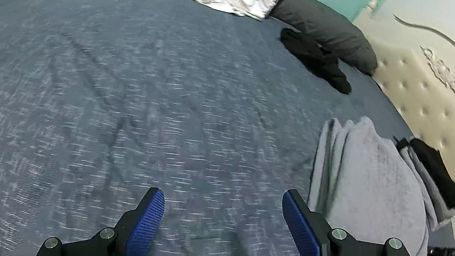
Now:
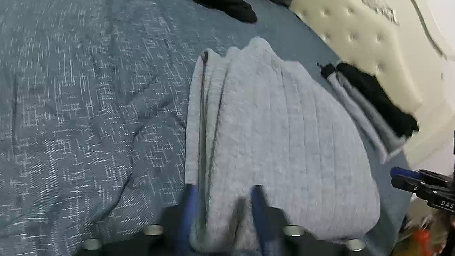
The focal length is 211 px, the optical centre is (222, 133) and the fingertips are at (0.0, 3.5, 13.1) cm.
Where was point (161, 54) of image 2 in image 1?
[299, 120]
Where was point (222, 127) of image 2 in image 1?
[339, 182]
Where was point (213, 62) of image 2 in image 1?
[336, 130]
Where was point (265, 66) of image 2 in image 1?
[369, 139]
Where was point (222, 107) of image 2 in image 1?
[341, 167]
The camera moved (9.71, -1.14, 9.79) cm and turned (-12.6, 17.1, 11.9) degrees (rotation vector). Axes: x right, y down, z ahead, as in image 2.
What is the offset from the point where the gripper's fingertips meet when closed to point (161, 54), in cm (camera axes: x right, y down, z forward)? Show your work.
Same point in image 1: (299, 120)
Lens distortion: too large to triangulate
Depth by eye ~ 26.7 cm
Right of the camera ~ -8.4 cm
Down from the camera ~ -10.9 cm
Offset = (right, down, depth) - fingertips = (-8.4, -10.9, 26.7) - (0.0, 3.5, 13.1) = (-8.4, -14.4, 13.6) cm
Between the fingers? no
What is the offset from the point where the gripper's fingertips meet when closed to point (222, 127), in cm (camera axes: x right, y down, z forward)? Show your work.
Same point in image 1: (339, 182)
Lens distortion: too large to triangulate
Depth by eye ~ 17.5 cm
Right of the camera = (x - centre x) * depth / focal length = (222 - 222) * 17.5 / 211 = 0.0 cm
Down from the camera = (y - centre y) * depth / focal length = (127 - 133) * 17.5 / 211 = -0.5 cm
Offset = (right, down, depth) - fingertips = (0.0, -0.5, 17.5) - (0.0, 3.5, 13.1) = (0.0, -4.0, 4.4) cm
Between the fingers? no
